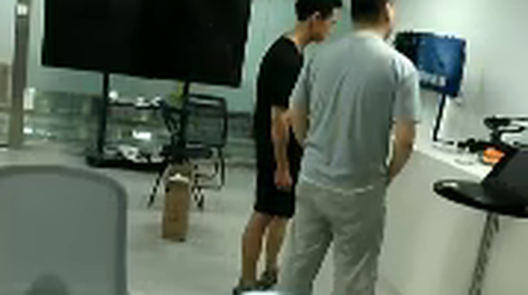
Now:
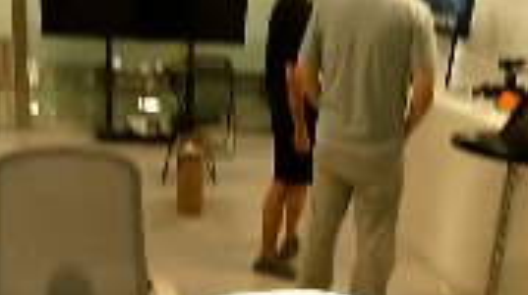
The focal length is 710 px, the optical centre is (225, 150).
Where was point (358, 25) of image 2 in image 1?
[340, 77]
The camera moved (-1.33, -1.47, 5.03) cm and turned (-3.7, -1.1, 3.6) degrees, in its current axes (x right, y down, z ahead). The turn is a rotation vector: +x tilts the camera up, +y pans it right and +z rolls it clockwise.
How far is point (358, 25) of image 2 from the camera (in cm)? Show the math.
Match in image 1: (340, 77)
Lens distortion: small
With the camera's turn undone = (340, 77) rotated by (3.7, 1.1, -3.6) degrees = (349, 22)
Shift in x = 349 − 358 = -9 px, too small to triangulate
Depth by eye ≈ 174.0 cm
